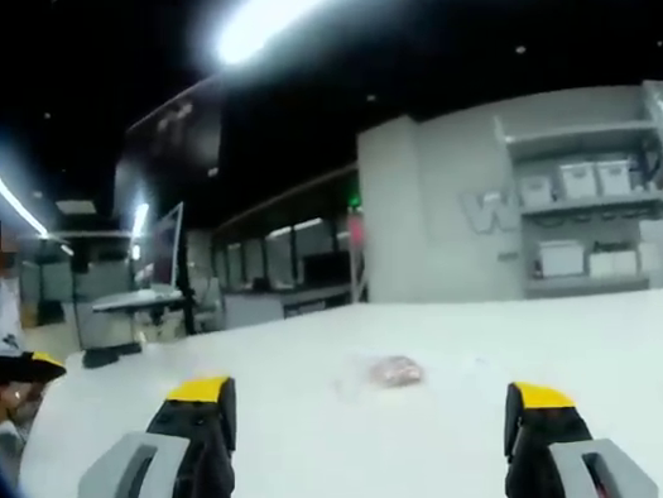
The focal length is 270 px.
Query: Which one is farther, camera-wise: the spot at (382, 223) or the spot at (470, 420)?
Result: The spot at (382, 223)
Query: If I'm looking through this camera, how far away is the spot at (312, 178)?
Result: 4.056 meters
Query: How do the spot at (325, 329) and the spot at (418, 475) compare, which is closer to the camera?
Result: The spot at (418, 475)
